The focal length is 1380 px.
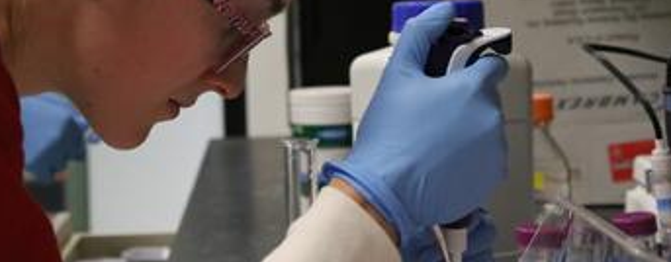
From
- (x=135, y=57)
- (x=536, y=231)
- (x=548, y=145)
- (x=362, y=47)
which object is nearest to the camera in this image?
(x=135, y=57)

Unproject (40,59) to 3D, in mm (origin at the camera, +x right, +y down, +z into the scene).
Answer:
(-226, -55, 1044)

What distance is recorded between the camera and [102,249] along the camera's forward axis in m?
2.91

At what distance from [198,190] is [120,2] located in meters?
1.55

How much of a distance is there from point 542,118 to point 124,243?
124 centimetres

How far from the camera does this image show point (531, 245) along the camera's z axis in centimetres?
121

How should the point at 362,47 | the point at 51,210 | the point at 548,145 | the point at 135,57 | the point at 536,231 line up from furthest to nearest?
the point at 51,210, the point at 362,47, the point at 548,145, the point at 536,231, the point at 135,57

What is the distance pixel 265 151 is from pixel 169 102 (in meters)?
2.03

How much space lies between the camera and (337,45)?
304 cm

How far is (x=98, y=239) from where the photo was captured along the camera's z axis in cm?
289

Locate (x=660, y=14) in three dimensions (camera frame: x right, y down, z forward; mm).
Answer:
(525, -188, 2261)

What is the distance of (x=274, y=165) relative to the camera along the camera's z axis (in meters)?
2.84

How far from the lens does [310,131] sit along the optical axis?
163 centimetres

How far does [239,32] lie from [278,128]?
2697 millimetres

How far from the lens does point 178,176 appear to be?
4463mm

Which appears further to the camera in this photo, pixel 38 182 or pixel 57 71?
pixel 38 182

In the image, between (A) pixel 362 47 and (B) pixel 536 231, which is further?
(A) pixel 362 47

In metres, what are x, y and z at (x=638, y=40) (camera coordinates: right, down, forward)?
(0.49, -0.15, 2.24)

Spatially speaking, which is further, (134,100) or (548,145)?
(548,145)

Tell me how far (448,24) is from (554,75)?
108cm

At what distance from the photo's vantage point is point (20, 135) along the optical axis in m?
0.85

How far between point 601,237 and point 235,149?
2172 mm

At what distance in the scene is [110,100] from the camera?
3.47 feet
